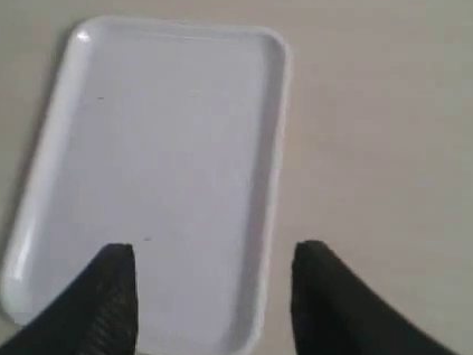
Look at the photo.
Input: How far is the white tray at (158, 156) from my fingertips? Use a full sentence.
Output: The straight-line distance between the gripper tips and the white tray at (158, 156) is 12.6 in.
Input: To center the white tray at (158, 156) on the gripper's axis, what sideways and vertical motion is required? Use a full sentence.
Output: In gripper coordinates, pointing the fingers straight at the white tray at (158, 156) calls for a shift of 1.5 in to the left and 3.9 in down.
